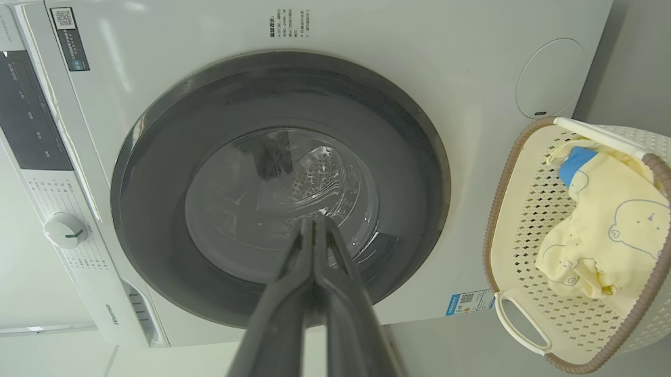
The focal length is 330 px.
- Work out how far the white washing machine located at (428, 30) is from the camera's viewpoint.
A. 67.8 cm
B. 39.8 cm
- B.
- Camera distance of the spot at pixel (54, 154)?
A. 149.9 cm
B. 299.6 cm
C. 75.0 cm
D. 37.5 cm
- D.
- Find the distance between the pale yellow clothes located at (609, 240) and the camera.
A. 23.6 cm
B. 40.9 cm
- B.
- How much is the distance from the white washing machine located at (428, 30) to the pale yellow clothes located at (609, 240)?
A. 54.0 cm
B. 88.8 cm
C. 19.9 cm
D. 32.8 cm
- D.
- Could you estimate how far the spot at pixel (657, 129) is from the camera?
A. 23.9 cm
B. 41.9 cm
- B.
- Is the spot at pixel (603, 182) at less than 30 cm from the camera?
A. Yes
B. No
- B.
